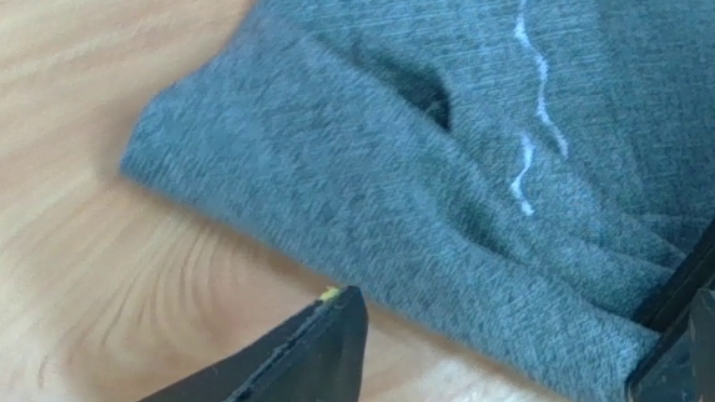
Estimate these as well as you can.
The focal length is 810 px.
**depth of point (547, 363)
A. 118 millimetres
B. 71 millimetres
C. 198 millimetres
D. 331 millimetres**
C

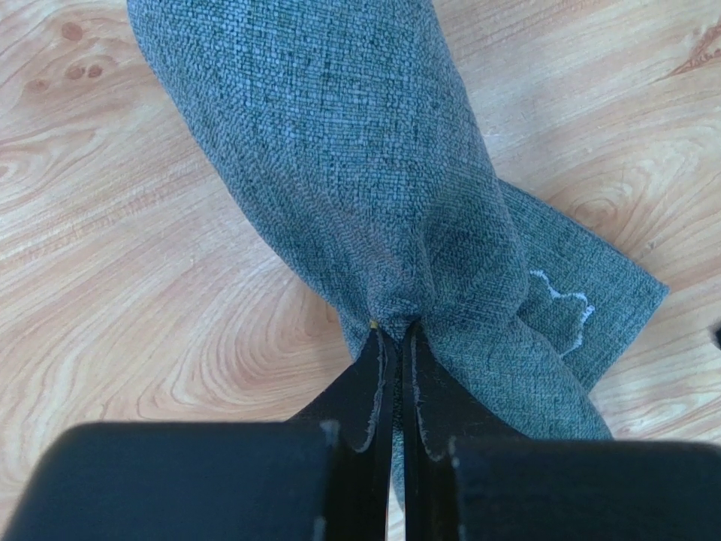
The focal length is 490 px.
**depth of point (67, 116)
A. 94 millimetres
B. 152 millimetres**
B

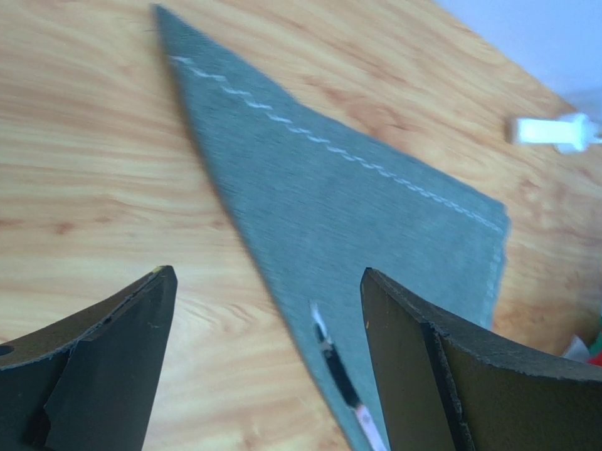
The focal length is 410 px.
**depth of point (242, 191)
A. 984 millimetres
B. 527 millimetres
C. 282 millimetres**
C

